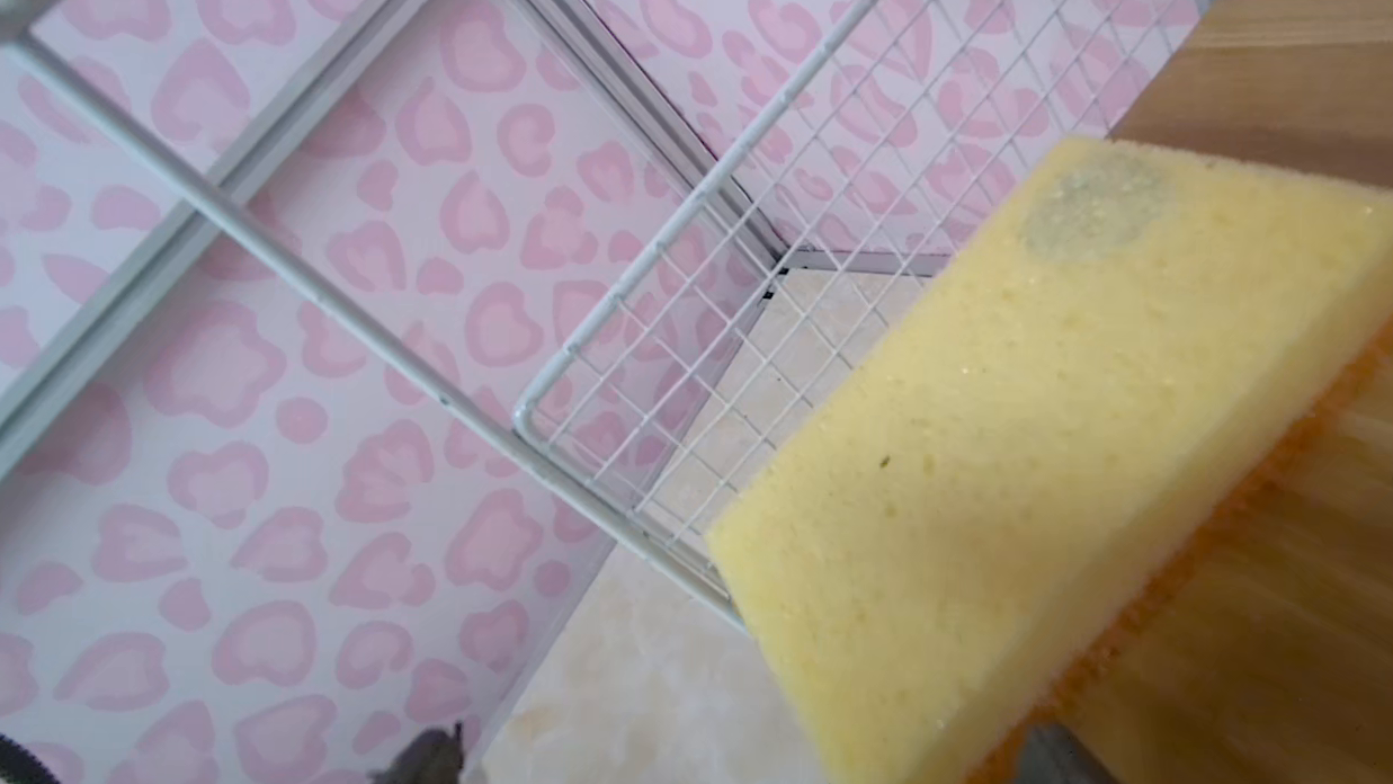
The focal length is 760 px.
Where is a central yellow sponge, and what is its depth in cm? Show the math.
Location: (1167, 292)
Edge pixels: (797, 710), (1282, 170)
Apparent size = sqrt((1282 - 797)^2 + (710 - 170)^2) = 726 px
Actual size ≈ 11.3 cm
Depth = focal length * actual size / apparent size = 760 * 11.3 / 726 = 11.8 cm
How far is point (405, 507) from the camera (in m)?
0.653
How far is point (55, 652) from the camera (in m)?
0.533
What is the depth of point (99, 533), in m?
0.539
